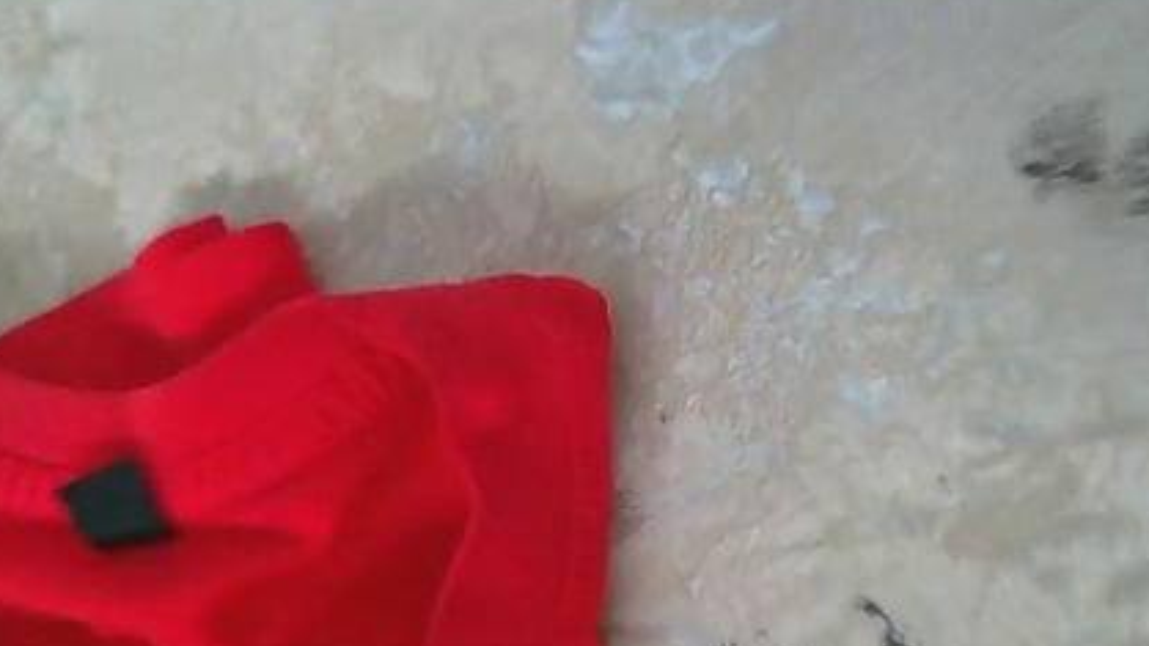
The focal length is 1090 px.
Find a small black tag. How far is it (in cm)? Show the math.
Location: (114, 507)
Endpoints: (95, 470), (128, 542)
Apparent size = sqrt((128 - 95)^2 + (542 - 470)^2) = 79 px
True size: about 1.4 cm
Depth = focal length * true size / apparent size = 1090 * 1.4 / 79 = 19.3 cm
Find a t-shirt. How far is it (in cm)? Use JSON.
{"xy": [353, 625], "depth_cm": 19.1}
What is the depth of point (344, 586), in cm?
19.1
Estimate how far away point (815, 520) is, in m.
0.167
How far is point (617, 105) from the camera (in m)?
0.178
